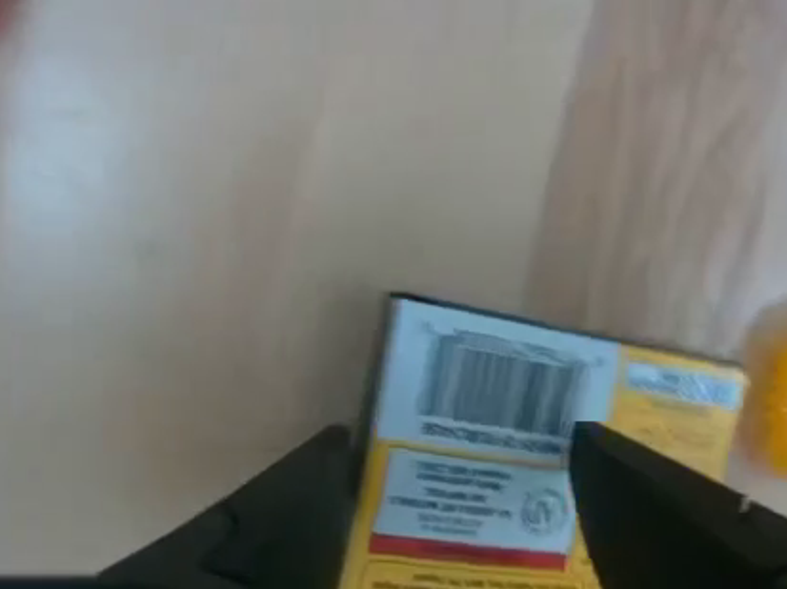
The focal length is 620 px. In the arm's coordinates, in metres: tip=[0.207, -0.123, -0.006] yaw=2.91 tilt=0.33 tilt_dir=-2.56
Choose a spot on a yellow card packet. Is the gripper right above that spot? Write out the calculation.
Yellow card packet: pixel (513, 519)
Where the gripper would land: (468, 450)
Error right in the picture: about 0.006 m
Error up in the picture: about -0.010 m
Picture right, in the arm's axes = (cos(yaw), sin(yaw)) = (cos(2.91), sin(2.91)) = (-0.973, 0.230)
Picture up, in the arm's axes = (-sin(yaw), cos(yaw)) = (-0.230, -0.973)
Move = error right * picture right + error up * picture up = 0.006 * (-0.973, 0.230) + (-0.010) * (-0.230, -0.973) = (-0.004, 0.011) m
Goal = tip + move = (0.207, -0.123) + (-0.004, 0.011) = (0.203, -0.112) m
Length of the move = sqrt((-0.004)^2 + 0.011^2) = 0.012 m
Lined up (within 0.02 m)? 0.012 < 0.02, so yes
